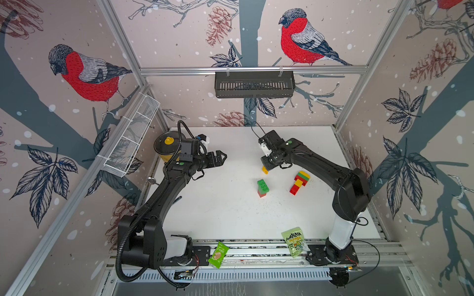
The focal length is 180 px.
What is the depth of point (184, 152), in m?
0.649
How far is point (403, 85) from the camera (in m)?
0.720
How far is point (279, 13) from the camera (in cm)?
79.2
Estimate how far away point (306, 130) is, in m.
1.252
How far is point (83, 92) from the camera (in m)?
0.650
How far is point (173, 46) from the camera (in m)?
0.892
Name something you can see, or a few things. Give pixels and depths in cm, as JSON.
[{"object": "green long lego brick", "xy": [306, 178], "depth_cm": 95.5}, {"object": "red long lego brick", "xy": [304, 181], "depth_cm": 93.9}, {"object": "green square lego brick", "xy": [262, 191], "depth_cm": 84.7}, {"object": "yellow square lego brick", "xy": [298, 182], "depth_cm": 94.8}, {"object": "small green snack packet", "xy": [220, 252], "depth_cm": 74.5}, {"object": "black hanging wire basket", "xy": [245, 84], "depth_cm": 108.0}]
